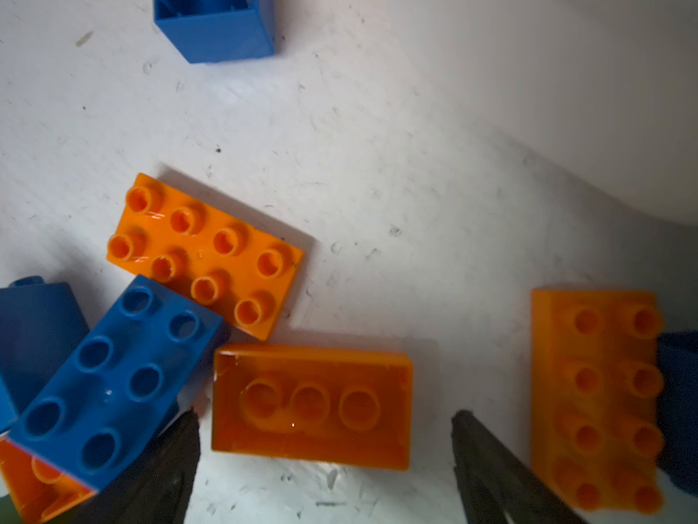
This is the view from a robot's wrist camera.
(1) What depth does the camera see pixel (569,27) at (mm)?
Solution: 100 mm or so.
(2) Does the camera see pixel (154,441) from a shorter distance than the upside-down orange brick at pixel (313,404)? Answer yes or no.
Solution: Yes
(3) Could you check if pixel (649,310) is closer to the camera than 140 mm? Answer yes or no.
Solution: Yes
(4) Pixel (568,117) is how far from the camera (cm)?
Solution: Looks like 10.1 cm.
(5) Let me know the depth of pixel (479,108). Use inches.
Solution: Its depth is about 4.0 in.
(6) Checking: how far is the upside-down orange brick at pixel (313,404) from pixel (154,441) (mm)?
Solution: Just about 46 mm.
